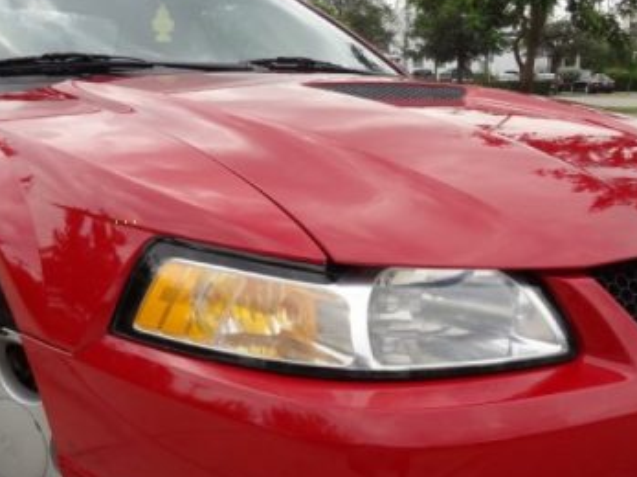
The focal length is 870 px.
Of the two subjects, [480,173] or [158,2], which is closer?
[480,173]

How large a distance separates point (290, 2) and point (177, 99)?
1.49m

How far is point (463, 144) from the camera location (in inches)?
72.4

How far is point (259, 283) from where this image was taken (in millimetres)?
1382

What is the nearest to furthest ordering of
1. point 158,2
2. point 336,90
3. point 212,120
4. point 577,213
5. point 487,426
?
1. point 487,426
2. point 577,213
3. point 212,120
4. point 336,90
5. point 158,2

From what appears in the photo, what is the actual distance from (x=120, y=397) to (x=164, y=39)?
1667 millimetres

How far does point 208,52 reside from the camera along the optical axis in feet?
9.24

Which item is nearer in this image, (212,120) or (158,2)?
(212,120)

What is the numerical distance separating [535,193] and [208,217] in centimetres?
61

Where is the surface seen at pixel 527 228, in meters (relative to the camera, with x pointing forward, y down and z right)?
(1.49, -0.02, 0.36)

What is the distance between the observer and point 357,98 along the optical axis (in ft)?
7.37

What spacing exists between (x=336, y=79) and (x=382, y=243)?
1.32 m

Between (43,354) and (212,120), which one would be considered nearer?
(43,354)

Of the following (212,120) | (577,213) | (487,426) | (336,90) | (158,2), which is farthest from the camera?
(158,2)

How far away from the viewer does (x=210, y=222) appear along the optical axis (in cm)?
144

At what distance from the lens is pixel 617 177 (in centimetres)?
174

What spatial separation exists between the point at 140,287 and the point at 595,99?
44.6 meters

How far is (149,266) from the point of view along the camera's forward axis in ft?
4.80

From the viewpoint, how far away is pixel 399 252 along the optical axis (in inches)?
54.8

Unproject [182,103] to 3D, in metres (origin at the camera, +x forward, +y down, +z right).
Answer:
(2.06, -0.31, -0.32)

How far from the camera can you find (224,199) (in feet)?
4.89

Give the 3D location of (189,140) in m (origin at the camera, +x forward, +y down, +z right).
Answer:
(1.76, -0.20, -0.26)

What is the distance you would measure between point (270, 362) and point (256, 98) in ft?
3.26
